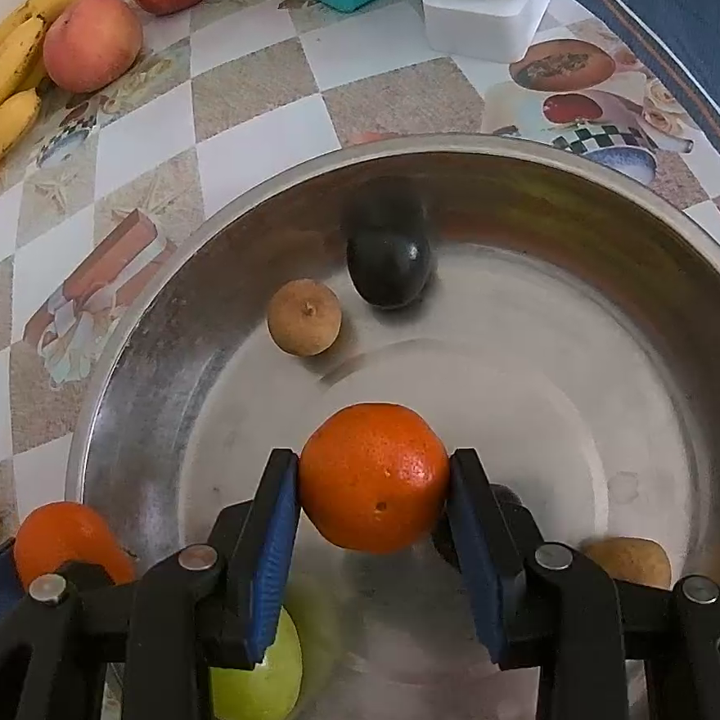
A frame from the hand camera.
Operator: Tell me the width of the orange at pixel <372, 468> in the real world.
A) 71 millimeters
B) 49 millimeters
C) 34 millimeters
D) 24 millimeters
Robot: C
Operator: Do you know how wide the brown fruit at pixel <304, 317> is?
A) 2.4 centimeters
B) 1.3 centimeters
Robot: A
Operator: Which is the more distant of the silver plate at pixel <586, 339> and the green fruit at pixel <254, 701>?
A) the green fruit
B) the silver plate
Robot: B
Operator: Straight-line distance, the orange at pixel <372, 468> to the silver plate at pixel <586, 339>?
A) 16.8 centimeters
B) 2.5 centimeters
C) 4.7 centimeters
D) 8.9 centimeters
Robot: D
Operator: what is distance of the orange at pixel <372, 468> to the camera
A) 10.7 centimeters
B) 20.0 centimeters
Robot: A
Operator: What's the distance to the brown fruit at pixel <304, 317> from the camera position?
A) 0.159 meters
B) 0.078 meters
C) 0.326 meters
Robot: A
